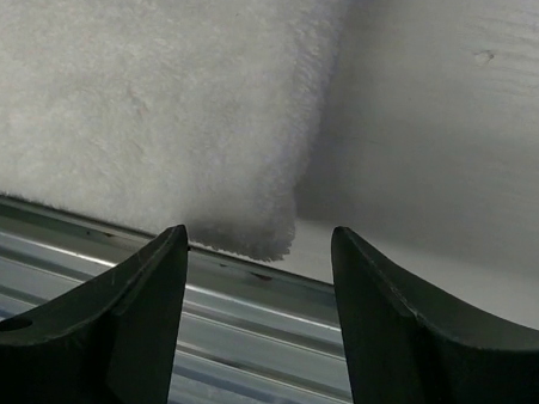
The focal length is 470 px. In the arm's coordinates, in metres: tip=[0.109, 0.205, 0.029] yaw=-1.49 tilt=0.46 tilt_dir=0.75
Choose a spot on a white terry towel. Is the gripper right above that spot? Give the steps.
White terry towel: at (108, 54)
Spot straight below the gripper: (276, 204)
Gap right in the picture ≈ -0.040 m
Gap up in the picture ≈ 0.057 m
Picture right, in the arm's axes = (cos(yaw), sin(yaw)) = (cos(-1.49), sin(-1.49)) = (0.081, -0.997)
Picture up, in the arm's axes = (-sin(yaw), cos(yaw)) = (0.997, 0.081)
Move = gap right * picture right + gap up * picture up = -0.040 * (0.081, -0.997) + 0.057 * (0.997, 0.081) = (0.054, 0.044) m
Target = tip + move = (0.109, 0.205) + (0.054, 0.044) = (0.163, 0.249) m
Length of the move = sqrt(0.054^2 + 0.044^2) = 0.070 m
Lined up (within 0.02 m)? 0.070 >= 0.02, so no
